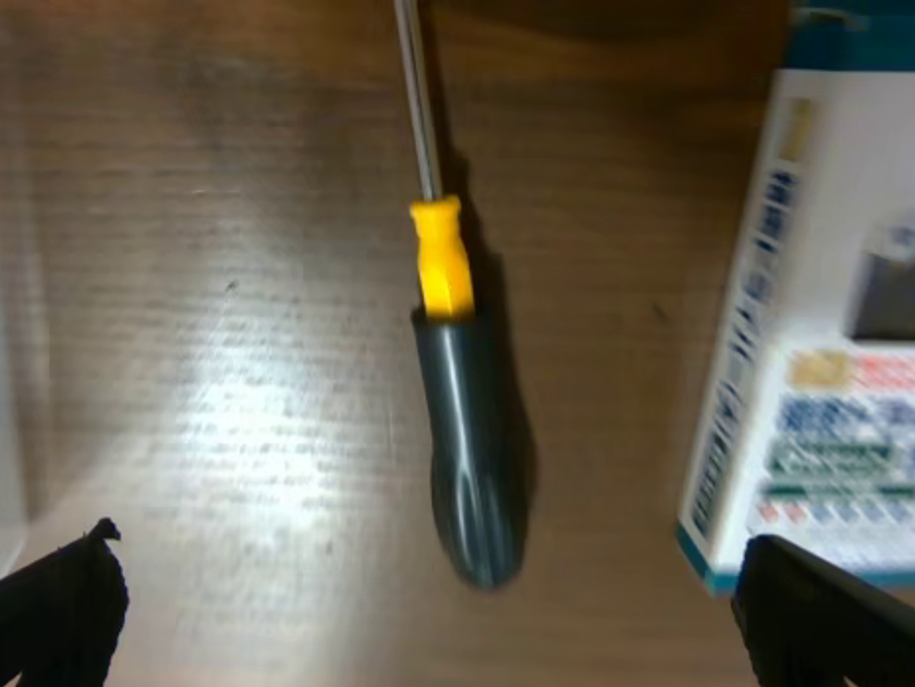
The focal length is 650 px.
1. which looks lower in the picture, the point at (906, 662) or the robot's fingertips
The point at (906, 662).
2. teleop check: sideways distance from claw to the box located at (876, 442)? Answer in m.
0.103 m to the right.
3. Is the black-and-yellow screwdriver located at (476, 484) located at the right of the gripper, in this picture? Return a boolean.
True
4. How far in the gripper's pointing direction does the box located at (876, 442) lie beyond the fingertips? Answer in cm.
About 5.2 cm.
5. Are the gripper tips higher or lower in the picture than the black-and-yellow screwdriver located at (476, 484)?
Lower.
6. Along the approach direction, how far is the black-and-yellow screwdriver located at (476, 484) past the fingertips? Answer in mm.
About 58 mm.
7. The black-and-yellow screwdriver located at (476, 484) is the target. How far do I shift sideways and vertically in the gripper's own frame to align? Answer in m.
0.012 m to the right, 0.023 m down.
